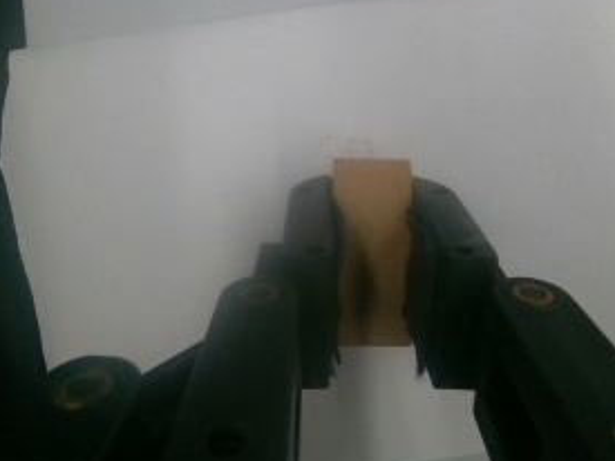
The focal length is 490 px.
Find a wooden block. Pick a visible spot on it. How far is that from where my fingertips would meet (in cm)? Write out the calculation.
Where the fingertips would meet: at (366, 234), depth ≈ 11.2 cm
Wooden block: at (370, 180), depth ≈ 9.3 cm
Forward = object depth − fingertip depth = 9.3 − 11.2 = -1.9 cm
Right of the fingertips ≈ -0.1 cm
Down from the fingertips ≈ -1.1 cm
Distance = √(forward² + right² + down²) = √((-1.9)² + (-0.1)² + (-1.1)²) = 2.2 cm
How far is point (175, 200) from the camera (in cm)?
11.5
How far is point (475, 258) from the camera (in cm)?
7.4
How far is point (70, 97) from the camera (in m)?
0.116
